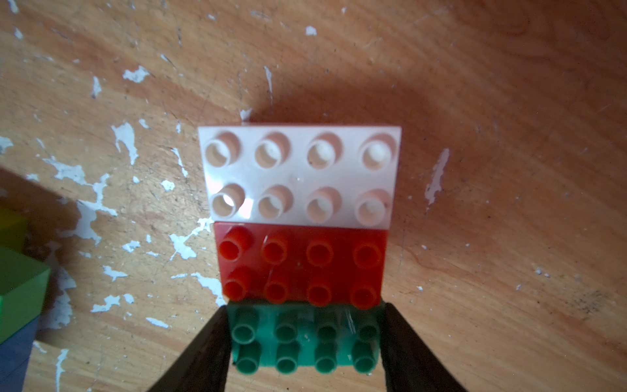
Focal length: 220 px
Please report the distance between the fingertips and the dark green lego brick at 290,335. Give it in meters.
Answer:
0.012
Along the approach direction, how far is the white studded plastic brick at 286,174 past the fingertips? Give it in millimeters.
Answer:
7
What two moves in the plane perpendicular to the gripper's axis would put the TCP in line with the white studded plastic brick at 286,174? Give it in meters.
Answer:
0.008 left, then 0.059 up
